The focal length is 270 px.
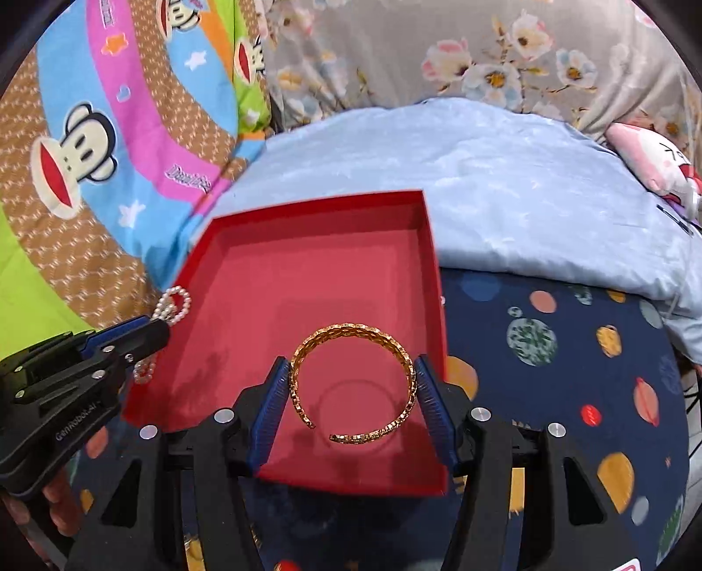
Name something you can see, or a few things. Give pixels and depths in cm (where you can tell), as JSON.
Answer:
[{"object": "navy planet-print blanket", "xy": [571, 352], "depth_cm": 18.1}, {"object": "red tray", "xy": [307, 220], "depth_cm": 27.6}, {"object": "gold bangle", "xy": [351, 338]}]

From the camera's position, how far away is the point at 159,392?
0.634 feet

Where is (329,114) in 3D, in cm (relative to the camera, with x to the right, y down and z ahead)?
(-9.2, -71.4, 90.1)

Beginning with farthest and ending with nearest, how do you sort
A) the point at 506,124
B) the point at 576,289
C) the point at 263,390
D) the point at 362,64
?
the point at 362,64, the point at 506,124, the point at 576,289, the point at 263,390

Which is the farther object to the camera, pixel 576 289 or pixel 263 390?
pixel 576 289

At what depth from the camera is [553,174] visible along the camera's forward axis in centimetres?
38.4

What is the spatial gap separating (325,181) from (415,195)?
0.22m

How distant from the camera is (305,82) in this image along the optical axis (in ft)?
2.58

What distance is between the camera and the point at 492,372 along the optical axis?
0.614ft

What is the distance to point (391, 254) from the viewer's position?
0.26 m

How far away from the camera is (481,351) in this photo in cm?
20.3

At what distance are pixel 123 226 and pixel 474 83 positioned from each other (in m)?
1.06

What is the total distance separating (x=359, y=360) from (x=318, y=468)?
0.280ft

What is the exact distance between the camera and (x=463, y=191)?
13.16 inches

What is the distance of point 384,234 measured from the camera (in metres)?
0.28

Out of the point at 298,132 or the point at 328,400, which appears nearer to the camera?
the point at 328,400

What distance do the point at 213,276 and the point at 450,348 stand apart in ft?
0.83

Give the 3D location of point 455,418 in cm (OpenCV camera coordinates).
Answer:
(3.1, 3.7, 7.3)
